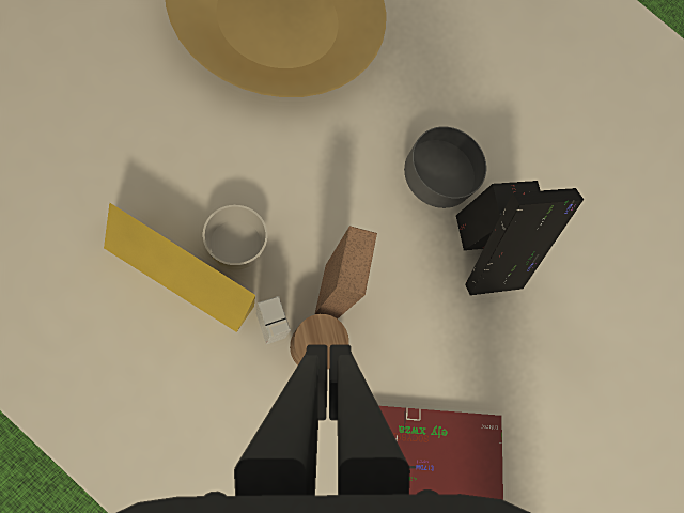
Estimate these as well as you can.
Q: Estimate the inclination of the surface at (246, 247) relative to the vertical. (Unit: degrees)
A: 90
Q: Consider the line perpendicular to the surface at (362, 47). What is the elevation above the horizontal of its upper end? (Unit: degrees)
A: 62
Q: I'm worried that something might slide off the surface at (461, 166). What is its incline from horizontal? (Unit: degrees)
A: 0
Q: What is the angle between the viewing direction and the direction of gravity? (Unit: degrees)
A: 20
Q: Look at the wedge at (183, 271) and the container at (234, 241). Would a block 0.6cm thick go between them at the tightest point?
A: yes
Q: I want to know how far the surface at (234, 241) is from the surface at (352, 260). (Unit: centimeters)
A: 13.9
